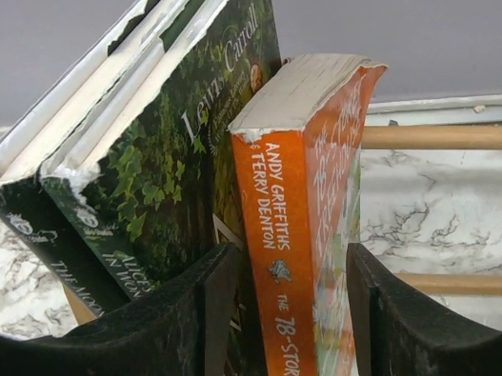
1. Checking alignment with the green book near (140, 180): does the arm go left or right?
left
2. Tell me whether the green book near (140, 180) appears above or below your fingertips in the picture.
above
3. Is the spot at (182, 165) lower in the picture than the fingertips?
no
